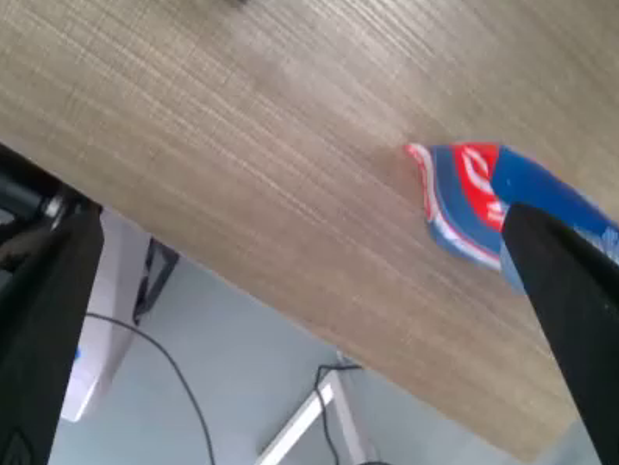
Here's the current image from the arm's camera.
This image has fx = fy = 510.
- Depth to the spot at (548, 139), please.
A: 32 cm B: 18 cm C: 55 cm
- A
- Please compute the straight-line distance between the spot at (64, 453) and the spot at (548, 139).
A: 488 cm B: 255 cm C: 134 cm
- C
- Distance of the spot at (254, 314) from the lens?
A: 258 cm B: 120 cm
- B
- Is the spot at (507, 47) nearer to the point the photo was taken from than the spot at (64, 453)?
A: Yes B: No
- A
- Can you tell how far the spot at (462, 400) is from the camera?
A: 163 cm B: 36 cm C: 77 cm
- B
